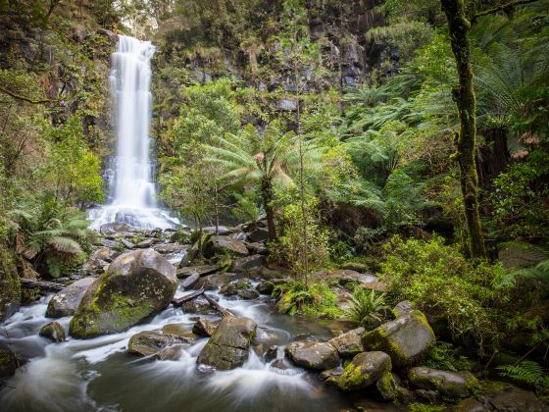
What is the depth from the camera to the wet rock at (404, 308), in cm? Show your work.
Edges: (393, 313), (411, 303)
Actual size across the view ~ 31.3 cm
Size in the image = sqrt((411 - 393)**2 + (313 - 303)**2) = 21 px
Focal length ~ 320 px
Distance from the camera = focal length * actual size / size in the image = 320 * 31.3 / 21 = 477.0 cm
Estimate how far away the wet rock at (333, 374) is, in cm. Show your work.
Edges: (319, 373), (342, 373)
Actual size across the view ~ 27.3 cm
Size in the image = 342 - 319 = 23 px
Distance from the camera = focal length * actual size / size in the image = 320 * 27.3 / 23 = 379.8 cm
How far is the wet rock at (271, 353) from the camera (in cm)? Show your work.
Edges: (277, 346), (265, 361)
Actual size across the view ~ 28.0 cm
Size in the image = sqrt((277 - 265)**2 + (361 - 346)**2) = 19 px
Distance from the camera = focal length * actual size / size in the image = 320 * 28.0 / 19 = 471.6 cm
